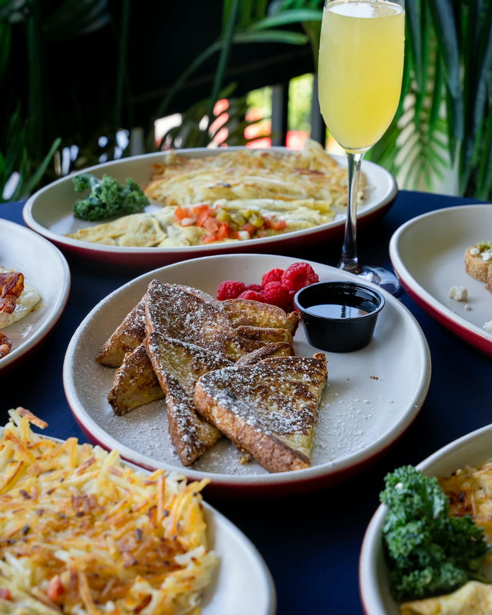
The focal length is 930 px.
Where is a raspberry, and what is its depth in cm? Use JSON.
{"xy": [299, 276], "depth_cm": 68.9}
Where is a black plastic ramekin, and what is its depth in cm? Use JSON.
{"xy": [339, 326], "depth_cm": 63.4}
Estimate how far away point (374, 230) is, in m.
0.838
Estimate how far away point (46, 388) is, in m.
0.619
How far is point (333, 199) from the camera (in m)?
0.894
